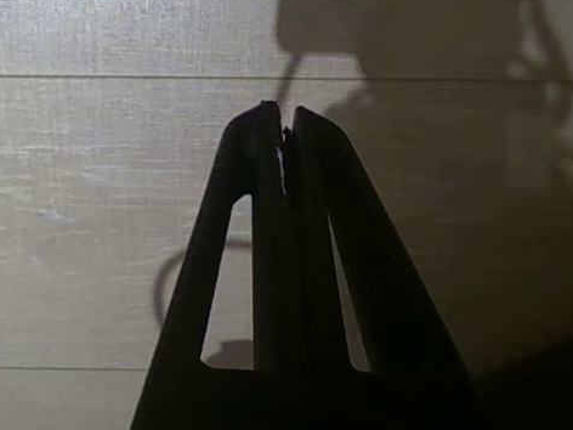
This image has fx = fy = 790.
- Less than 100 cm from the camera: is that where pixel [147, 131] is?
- Yes
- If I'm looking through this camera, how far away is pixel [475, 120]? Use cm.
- 46.3 cm
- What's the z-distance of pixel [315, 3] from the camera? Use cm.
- 42.7 cm
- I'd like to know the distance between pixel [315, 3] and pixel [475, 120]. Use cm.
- 11.6 cm
